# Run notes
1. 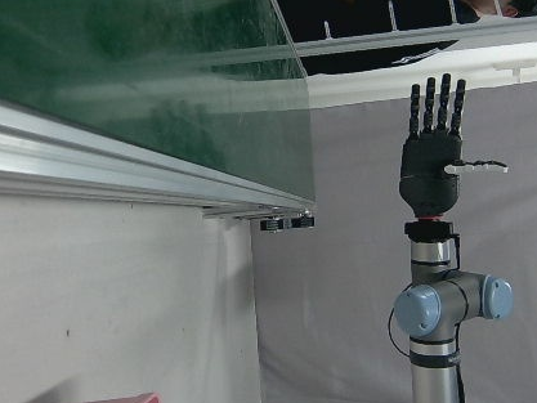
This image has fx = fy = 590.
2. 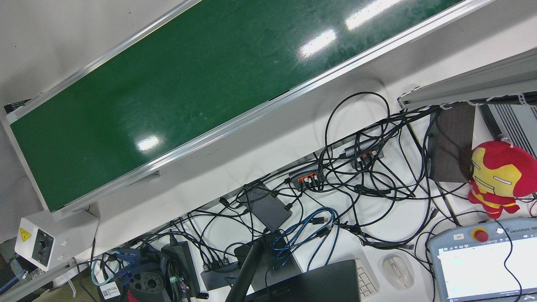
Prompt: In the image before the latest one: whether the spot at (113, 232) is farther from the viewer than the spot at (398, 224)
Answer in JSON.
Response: {"result": false}

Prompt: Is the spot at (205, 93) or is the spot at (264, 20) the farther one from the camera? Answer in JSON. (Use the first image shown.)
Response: {"result": "spot at (264, 20)"}

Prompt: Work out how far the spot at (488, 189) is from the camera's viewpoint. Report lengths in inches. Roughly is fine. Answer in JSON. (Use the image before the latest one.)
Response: {"result_in": 58}

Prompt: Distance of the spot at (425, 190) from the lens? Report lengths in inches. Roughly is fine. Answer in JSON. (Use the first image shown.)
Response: {"result_in": 45}

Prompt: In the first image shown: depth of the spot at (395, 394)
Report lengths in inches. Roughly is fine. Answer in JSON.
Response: {"result_in": 59}

